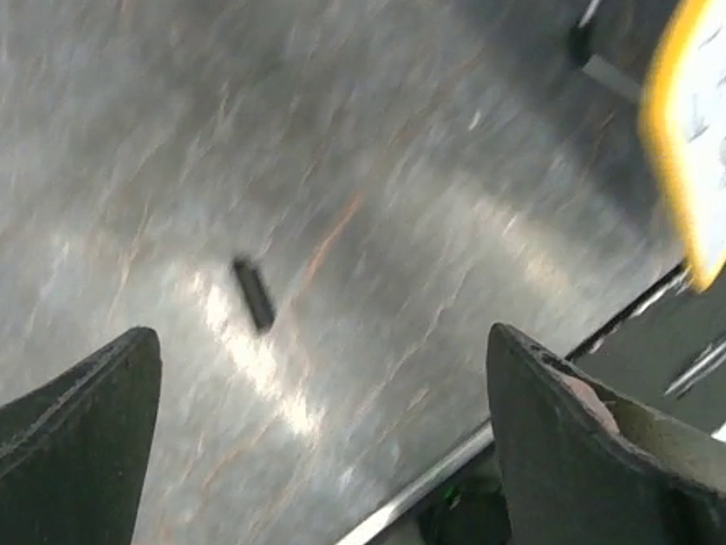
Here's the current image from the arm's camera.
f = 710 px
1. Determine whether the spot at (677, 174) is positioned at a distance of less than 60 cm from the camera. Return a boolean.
True
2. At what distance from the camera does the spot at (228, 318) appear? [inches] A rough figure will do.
16 in or so.
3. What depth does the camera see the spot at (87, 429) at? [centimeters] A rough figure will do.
That's 10 cm.
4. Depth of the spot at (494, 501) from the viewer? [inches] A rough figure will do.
The camera is 17 in from the spot at (494, 501).
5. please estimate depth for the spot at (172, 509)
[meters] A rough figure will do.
The spot at (172, 509) sits about 0.42 m away.
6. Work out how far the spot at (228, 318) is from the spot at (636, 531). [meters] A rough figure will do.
Roughly 0.34 m in a straight line.
